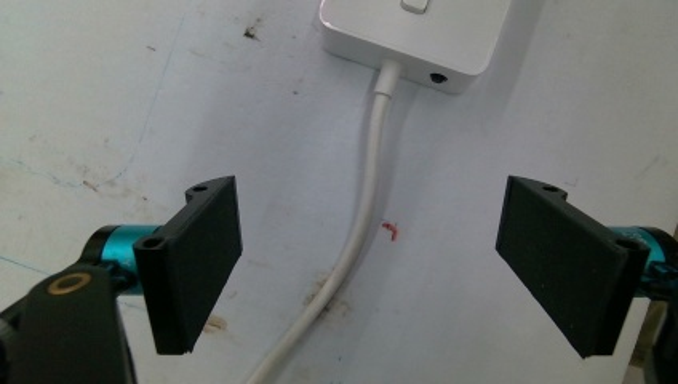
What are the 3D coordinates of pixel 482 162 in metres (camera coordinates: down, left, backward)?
(-0.016, -0.079, -0.192)

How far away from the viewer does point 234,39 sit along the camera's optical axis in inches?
7.78

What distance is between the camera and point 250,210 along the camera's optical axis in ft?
0.643

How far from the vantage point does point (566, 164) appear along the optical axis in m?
0.190

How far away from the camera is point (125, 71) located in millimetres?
200

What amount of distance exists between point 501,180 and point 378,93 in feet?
0.272

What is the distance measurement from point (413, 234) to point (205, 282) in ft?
0.433

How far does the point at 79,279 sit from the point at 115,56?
184mm

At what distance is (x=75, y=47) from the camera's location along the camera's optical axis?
0.201 m

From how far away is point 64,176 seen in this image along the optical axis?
200 millimetres

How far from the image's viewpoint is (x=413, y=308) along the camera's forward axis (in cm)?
19.2

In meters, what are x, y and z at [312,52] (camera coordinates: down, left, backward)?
(-0.079, 0.015, -0.196)

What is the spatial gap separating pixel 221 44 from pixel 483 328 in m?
0.218

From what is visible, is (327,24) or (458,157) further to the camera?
(458,157)

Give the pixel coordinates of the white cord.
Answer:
[363,216]

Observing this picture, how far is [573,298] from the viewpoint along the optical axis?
0.078 metres

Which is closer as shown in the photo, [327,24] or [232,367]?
[327,24]

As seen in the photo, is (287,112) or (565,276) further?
(287,112)
